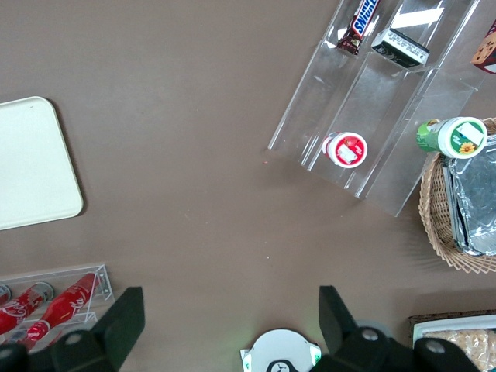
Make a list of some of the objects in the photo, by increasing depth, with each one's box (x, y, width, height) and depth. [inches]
white and red container: [322, 132, 45, 36], 16.6 in
chocolate bar: [336, 0, 45, 55], 20.3 in
clear plastic tray: [269, 0, 225, 215], 23.6 in
wicker basket: [419, 118, 77, 155], 24.2 in
white robot device: [240, 329, 82, 43], 27.7 in

